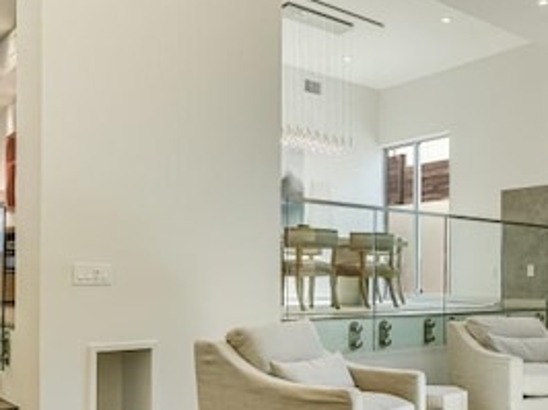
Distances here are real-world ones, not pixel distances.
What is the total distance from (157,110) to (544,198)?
449cm

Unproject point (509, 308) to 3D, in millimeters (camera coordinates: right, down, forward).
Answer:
(2579, 1118, 6434)

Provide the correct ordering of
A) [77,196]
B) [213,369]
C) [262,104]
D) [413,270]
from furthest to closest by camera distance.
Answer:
[413,270]
[262,104]
[77,196]
[213,369]

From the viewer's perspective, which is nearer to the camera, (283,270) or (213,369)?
(213,369)

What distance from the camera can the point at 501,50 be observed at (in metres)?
8.00

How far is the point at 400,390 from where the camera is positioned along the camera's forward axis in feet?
11.4

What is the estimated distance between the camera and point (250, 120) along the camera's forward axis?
480cm

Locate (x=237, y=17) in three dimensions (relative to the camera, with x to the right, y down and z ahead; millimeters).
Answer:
(-203, -1309, 4843)

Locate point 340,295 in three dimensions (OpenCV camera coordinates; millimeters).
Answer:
(590, 788, 5352)

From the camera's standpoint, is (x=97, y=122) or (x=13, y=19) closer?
(x=97, y=122)

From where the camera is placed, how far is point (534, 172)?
289 inches

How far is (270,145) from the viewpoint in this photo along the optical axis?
487 cm

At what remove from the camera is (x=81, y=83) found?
421 cm

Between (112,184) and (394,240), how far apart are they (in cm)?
258

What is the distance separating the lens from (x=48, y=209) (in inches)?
158

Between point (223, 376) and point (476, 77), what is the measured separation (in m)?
6.49

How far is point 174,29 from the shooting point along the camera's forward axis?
4585mm

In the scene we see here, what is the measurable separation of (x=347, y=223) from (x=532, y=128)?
336 centimetres

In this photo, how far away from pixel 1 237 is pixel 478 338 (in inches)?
138

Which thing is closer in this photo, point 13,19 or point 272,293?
point 272,293

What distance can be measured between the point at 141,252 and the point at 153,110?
0.93 m

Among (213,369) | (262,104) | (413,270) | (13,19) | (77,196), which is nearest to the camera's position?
(213,369)

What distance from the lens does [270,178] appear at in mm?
4834
